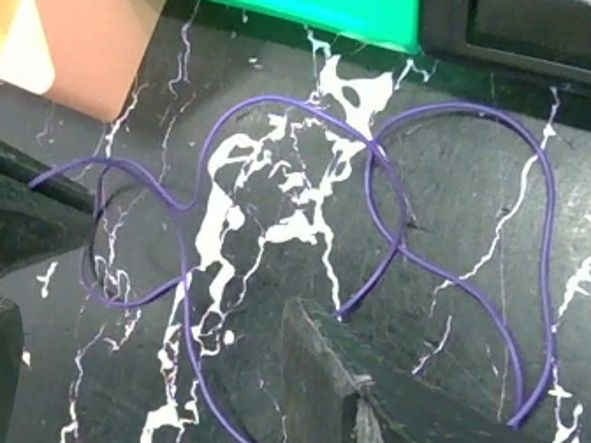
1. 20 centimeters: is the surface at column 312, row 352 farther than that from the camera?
no
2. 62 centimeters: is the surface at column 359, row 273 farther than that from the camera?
no
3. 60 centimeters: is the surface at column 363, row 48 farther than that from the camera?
no
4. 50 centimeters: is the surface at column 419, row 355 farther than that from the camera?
no
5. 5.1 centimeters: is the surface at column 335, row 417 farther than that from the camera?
yes
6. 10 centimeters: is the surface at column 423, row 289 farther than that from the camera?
yes
